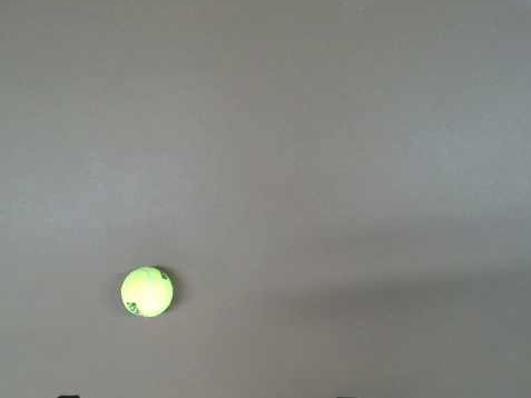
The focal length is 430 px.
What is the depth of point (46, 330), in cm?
62.6
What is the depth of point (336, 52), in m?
0.581
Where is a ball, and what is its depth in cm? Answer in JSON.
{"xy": [146, 292], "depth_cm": 57.5}
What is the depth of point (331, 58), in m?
0.582
